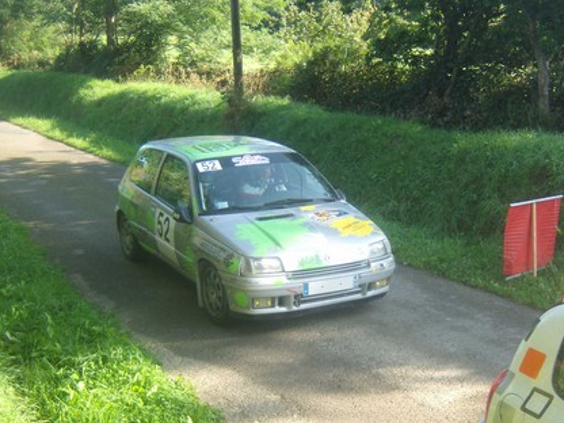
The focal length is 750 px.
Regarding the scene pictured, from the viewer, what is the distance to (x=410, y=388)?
6.13m

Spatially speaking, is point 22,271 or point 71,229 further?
point 71,229

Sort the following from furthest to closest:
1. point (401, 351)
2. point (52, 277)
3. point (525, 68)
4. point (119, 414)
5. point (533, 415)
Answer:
point (525, 68), point (52, 277), point (401, 351), point (119, 414), point (533, 415)

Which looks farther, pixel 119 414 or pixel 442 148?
pixel 442 148

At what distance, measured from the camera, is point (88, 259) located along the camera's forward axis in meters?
10.3

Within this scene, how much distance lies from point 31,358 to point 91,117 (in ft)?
71.7

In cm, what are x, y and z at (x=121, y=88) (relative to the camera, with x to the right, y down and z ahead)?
(-572, -437, 2738)

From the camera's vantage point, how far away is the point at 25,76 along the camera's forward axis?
38167mm

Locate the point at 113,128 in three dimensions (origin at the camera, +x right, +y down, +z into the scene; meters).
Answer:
(-5.51, -2.71, 25.05)

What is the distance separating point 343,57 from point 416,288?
1064cm

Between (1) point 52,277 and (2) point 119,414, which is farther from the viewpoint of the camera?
(1) point 52,277

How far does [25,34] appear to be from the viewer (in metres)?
50.5

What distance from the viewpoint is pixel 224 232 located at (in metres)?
7.62

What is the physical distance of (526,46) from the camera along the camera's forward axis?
14.0 m

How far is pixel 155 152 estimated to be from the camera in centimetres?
961

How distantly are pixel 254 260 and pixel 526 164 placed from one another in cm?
515

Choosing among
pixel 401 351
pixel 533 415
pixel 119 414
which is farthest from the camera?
pixel 401 351

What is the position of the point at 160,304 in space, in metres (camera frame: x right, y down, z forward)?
(-1.35, 1.04, 8.44)

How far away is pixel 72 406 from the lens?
542 cm

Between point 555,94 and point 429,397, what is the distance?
28.9ft

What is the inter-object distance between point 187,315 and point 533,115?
25.3ft

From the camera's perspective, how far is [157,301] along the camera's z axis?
854 centimetres

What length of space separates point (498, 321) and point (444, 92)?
8702mm
